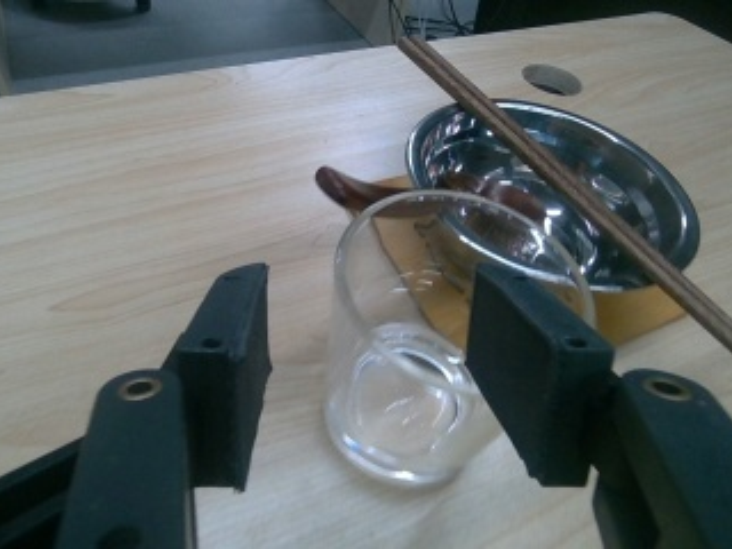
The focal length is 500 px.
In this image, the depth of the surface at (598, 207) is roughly 21.9 centimetres.
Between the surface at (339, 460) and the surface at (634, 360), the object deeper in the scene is the surface at (634, 360).
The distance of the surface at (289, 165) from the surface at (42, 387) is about 17.6 centimetres.
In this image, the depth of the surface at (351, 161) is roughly 30.6 centimetres.
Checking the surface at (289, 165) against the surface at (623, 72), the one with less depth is the surface at (289, 165).
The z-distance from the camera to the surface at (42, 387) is 18.2 centimetres.
